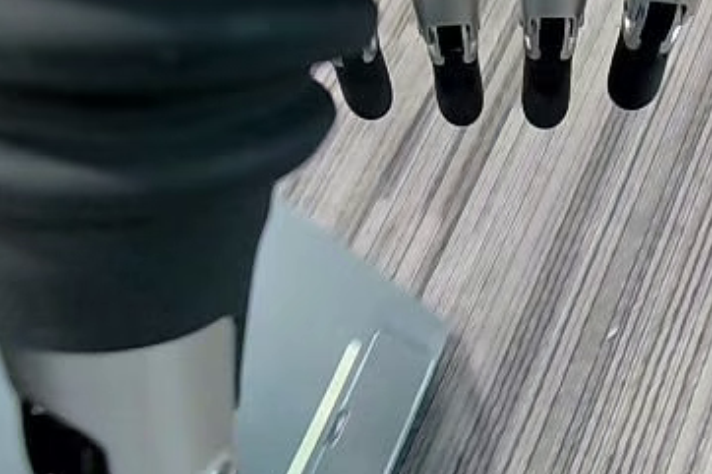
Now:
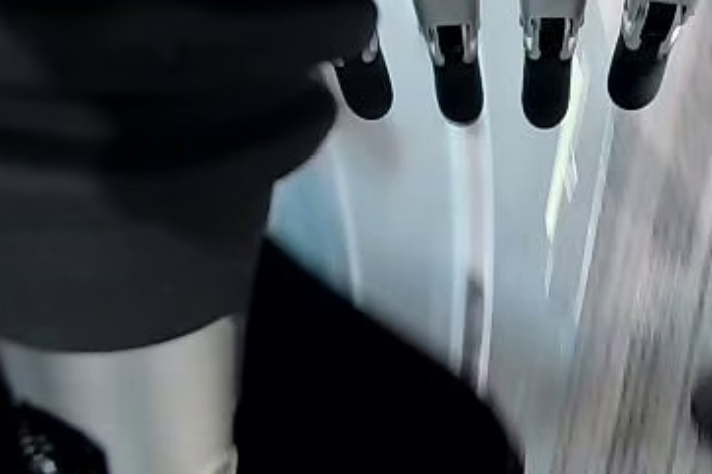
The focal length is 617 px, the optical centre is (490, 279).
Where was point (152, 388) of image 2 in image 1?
on the gripper
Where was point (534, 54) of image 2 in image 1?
on the gripper
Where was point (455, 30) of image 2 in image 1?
on the gripper
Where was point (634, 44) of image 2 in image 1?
on the gripper
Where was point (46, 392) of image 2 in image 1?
on the gripper
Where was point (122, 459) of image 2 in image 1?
on the gripper
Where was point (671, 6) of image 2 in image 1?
on the gripper
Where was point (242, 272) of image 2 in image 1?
on the gripper
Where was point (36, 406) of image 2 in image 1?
on the gripper
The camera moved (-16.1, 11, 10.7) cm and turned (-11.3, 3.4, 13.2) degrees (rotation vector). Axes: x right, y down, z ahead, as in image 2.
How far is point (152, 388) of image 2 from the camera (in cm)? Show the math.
In image 1: it moves with the camera, so can't triangulate
Estimated depth ≈ 6.3 cm
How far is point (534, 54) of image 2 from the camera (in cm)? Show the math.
In image 1: it moves with the camera, so can't triangulate
Estimated depth ≈ 15.9 cm
